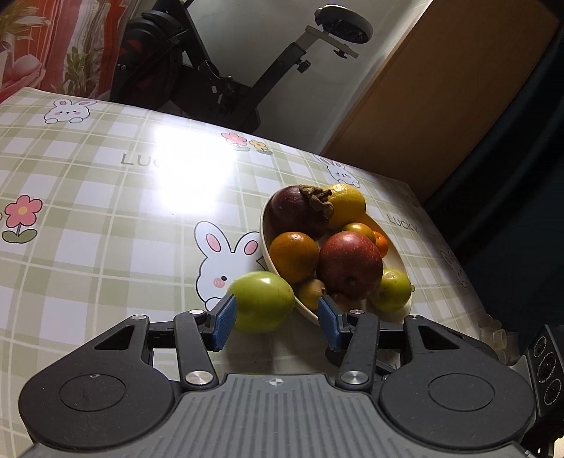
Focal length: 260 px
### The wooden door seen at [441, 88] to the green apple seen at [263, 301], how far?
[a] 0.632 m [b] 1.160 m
[a]

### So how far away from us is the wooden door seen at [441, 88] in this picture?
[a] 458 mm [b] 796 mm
[a]

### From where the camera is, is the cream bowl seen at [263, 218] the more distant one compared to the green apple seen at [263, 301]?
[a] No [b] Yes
[b]

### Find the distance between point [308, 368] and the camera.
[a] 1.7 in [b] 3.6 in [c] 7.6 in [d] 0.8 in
[c]

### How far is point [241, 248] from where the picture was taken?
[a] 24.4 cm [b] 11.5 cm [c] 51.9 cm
[a]

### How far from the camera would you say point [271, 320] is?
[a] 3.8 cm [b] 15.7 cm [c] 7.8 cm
[b]

